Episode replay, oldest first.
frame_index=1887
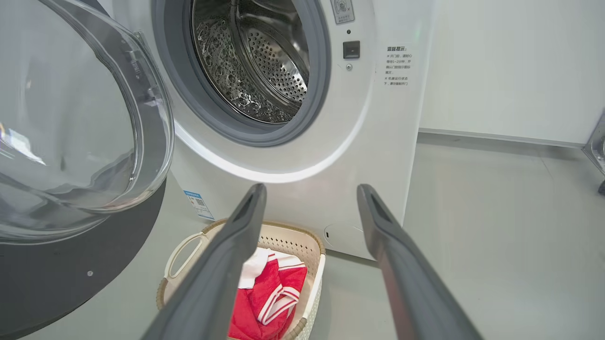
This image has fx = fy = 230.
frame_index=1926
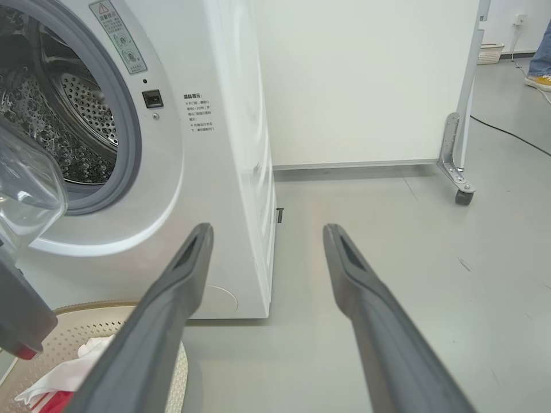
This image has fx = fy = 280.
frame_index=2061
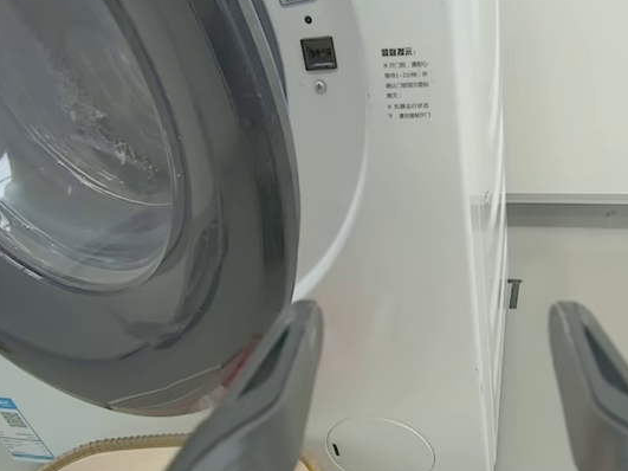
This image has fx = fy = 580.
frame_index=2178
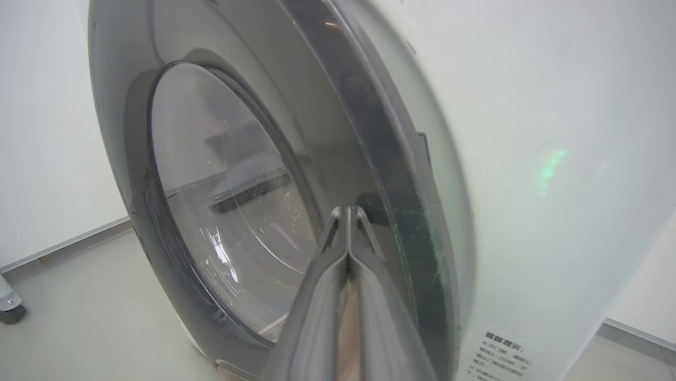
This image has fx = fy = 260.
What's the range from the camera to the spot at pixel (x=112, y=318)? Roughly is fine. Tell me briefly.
The depth of the spot at pixel (x=112, y=318) is 617 mm.
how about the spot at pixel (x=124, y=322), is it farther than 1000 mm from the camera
no
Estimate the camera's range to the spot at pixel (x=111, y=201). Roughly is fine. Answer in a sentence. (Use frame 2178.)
Along the camera's viewing axis, the spot at pixel (x=111, y=201) is 872 mm out.
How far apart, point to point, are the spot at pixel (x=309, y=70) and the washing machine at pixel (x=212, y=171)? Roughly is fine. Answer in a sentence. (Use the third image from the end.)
Between the spot at pixel (x=309, y=70) and the washing machine at pixel (x=212, y=171), the distance is 563 mm.
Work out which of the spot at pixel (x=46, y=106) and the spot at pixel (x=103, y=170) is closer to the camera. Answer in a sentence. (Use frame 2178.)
Of the spot at pixel (x=46, y=106) and the spot at pixel (x=103, y=170), the shallower in depth is the spot at pixel (x=46, y=106).
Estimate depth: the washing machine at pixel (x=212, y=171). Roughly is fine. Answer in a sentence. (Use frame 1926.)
Looking through the camera, the washing machine at pixel (x=212, y=171) is about 359 mm away.
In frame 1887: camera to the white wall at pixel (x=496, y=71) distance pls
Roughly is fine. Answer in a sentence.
The white wall at pixel (x=496, y=71) is at a depth of 644 mm.
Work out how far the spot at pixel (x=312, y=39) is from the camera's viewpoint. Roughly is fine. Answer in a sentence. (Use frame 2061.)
Along the camera's viewing axis, the spot at pixel (x=312, y=39) is 375 mm out.
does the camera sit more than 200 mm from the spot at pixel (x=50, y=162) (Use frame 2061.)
yes
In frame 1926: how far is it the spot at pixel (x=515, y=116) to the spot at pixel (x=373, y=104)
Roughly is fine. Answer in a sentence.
Measured point to point, the spot at pixel (x=515, y=116) and the spot at pixel (x=373, y=104) are 970 mm apart.
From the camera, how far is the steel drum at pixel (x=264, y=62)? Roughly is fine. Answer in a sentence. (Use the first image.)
The estimated depth of the steel drum at pixel (x=264, y=62) from the camera is 719 mm.
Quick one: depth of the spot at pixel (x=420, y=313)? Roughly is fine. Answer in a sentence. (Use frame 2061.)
The camera's distance to the spot at pixel (x=420, y=313) comes out to 439 mm.
